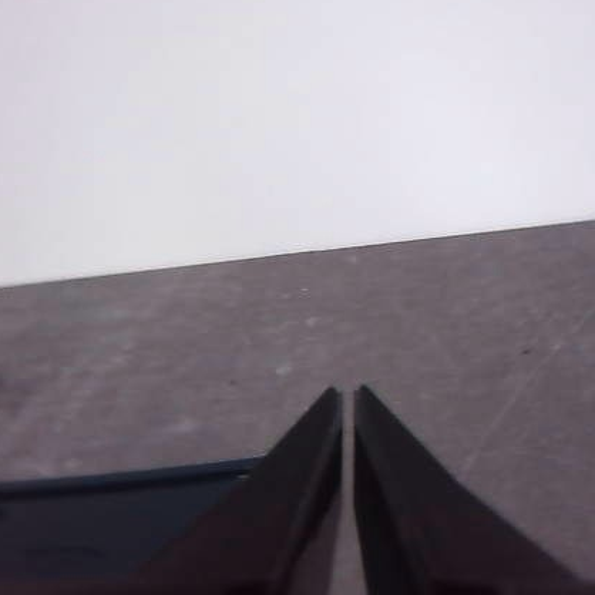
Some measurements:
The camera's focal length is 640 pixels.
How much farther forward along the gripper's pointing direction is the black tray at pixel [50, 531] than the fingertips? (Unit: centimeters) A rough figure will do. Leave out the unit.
17

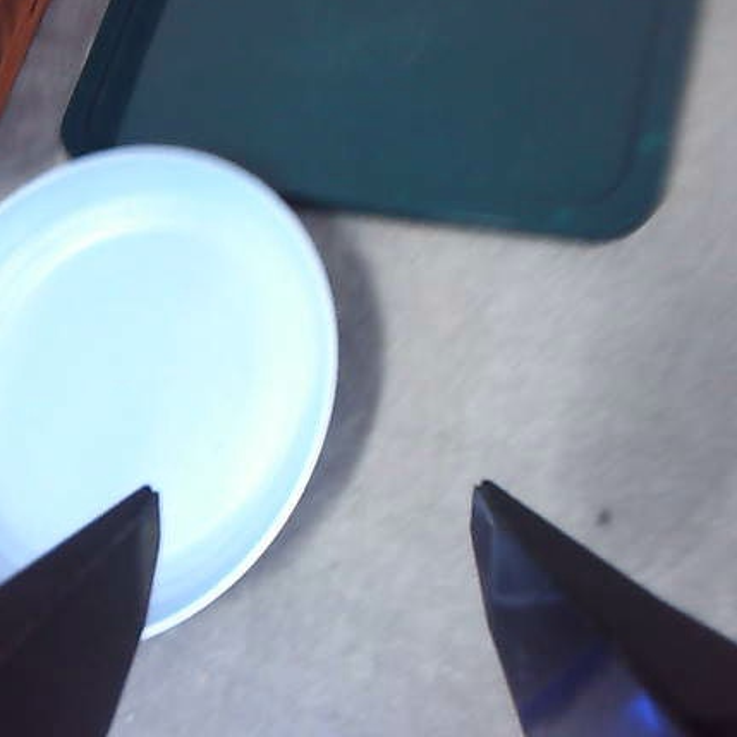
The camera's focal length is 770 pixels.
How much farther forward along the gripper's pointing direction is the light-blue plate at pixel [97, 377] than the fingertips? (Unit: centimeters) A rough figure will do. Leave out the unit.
19

